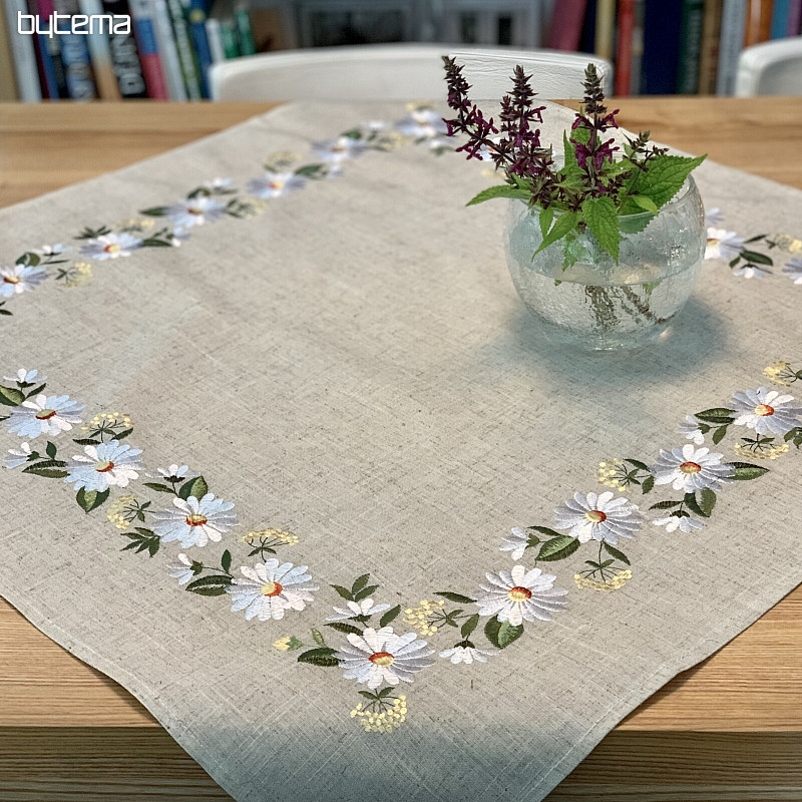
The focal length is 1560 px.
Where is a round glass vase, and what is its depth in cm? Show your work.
Position in the image: (604, 283)
Endpoints: (519, 293), (704, 253)
Size in pixels = sqrt((704 - 519)^2 + (293 - 253)^2) = 189 px
True size: about 15.0 cm
Distance = focal length * true size / size in pixels = 1560 * 15.0 / 189 = 123.8 cm
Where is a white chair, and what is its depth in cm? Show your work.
Position in the image: (396, 74)
Endpoints: (210, 77), (610, 68)
Size in pixels = sqrt((610 - 210)^2 + (77 - 68)^2) = 400 px
True size: about 53.5 cm
Distance = focal length * true size / size in pixels = 1560 * 53.5 / 400 = 208.7 cm
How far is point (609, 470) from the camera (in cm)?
117.2
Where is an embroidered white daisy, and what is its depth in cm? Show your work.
Position in the image: (383, 657)
Endpoints: (337, 659), (433, 653)
Size in pixels = sqrt((433 - 337)^2 + (659 - 653)^2) = 96 px
True size: about 6.5 cm
Distance = focal length * true size / size in pixels = 1560 * 6.5 / 96 = 105.6 cm
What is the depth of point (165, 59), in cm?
278.7
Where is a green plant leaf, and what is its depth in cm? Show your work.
Position in the image: (604, 223)
Endpoints: (593, 197), (617, 261)
Size in pixels = sqrt((617 - 593)^2 + (261 - 197)^2) = 68 px
True size: about 5.0 cm
Distance = focal length * true size / size in pixels = 1560 * 5.0 / 68 = 114.7 cm
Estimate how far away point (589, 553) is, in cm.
110.6
